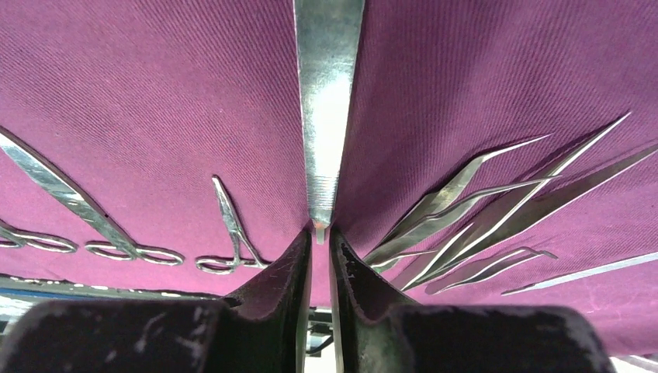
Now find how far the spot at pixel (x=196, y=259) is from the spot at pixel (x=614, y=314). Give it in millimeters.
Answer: 314 mm
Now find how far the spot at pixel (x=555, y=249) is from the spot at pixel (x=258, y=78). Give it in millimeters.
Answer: 144 mm
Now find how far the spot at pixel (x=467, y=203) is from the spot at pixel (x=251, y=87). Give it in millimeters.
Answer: 76 mm
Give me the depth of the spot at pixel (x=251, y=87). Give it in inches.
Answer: 2.7 in
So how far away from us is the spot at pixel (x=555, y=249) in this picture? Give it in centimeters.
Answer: 14.3 cm
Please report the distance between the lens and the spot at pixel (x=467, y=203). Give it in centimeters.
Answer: 10.7 cm
